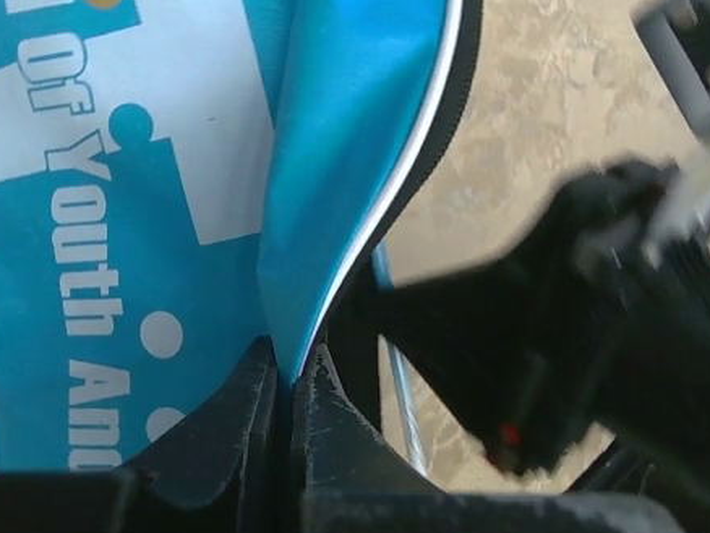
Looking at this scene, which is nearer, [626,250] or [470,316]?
[626,250]

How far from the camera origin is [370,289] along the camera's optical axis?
261 mm

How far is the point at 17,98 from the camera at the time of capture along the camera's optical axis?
0.16 metres

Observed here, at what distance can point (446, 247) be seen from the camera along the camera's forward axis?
13.92 inches

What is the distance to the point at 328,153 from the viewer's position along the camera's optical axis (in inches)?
5.21

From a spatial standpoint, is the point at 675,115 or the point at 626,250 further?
the point at 675,115

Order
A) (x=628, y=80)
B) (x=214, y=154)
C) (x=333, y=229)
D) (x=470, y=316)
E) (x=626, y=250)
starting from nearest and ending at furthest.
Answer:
(x=333, y=229) < (x=214, y=154) < (x=626, y=250) < (x=470, y=316) < (x=628, y=80)

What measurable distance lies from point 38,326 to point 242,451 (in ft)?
0.36

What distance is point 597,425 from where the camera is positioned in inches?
7.70

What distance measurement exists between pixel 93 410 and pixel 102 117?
76 mm

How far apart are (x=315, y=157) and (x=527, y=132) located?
0.961ft

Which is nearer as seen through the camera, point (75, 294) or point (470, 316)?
point (75, 294)

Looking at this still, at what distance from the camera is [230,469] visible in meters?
0.08

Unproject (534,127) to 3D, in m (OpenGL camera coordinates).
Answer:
(0.112, 0.087, -0.399)

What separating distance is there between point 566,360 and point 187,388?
0.356ft

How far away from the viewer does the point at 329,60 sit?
13.2 cm

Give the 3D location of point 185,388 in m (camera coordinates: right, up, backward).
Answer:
(-0.042, -0.030, -0.156)

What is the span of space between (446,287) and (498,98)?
185mm

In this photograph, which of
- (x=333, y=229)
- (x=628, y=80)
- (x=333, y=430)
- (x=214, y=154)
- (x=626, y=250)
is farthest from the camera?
(x=628, y=80)

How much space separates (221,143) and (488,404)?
5.09 inches

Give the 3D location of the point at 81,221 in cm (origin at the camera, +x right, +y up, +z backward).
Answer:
(-7.2, 1.2, -16.2)

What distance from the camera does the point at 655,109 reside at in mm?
499

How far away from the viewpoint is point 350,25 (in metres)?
0.13
